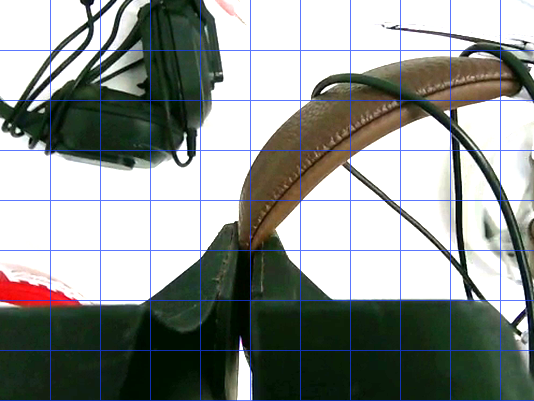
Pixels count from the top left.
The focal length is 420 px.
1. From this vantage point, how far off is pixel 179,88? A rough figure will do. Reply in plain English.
Close to 27 cm.
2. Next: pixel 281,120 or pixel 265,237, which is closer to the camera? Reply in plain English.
Pixel 265,237 is in front.
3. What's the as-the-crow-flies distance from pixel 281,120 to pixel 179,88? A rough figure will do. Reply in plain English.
About 12 cm apart.
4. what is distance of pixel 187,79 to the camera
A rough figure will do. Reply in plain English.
27 cm.
